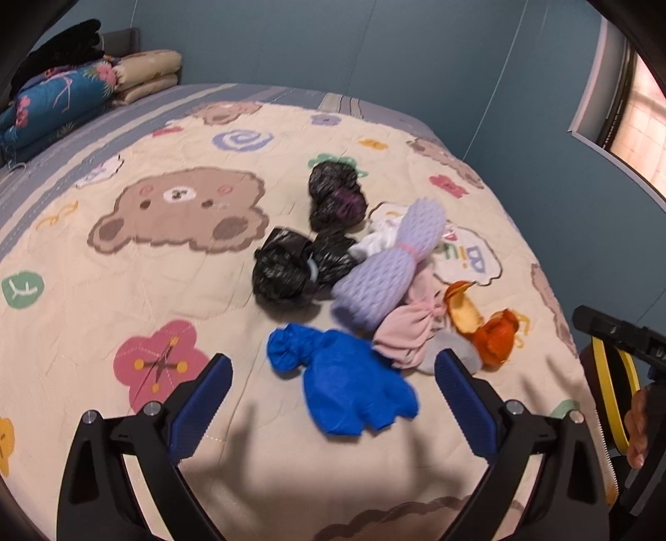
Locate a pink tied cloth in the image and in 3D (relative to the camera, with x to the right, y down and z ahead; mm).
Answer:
(408, 333), at (58, 39, 186)

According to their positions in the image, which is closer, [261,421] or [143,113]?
[261,421]

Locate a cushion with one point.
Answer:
(146, 71)

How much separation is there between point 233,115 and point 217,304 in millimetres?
521

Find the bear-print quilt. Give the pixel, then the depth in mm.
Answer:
[125,333], 151 mm

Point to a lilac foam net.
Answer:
[387,262]

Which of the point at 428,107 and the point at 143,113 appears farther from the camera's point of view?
the point at 428,107

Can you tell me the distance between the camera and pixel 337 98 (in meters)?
1.122

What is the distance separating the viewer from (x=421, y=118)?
4.252 ft

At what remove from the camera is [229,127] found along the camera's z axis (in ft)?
1.410

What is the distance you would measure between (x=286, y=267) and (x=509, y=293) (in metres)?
0.281

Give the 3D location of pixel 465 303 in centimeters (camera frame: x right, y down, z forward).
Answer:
(14.4, 2.2, 24.9)

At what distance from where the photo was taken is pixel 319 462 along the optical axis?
0.419 ft

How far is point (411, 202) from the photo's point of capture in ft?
1.202

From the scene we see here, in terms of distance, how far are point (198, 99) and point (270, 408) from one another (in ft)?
4.019

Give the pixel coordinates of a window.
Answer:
[641,100]

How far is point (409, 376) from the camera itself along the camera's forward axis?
18.2 cm

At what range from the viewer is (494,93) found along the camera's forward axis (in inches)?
40.11

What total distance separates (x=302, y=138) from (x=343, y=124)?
0.163m

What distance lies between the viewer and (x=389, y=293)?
0.621 ft

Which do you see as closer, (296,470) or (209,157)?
(296,470)

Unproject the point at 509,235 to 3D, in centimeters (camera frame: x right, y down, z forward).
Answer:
(32.1, -8.6, 37.9)
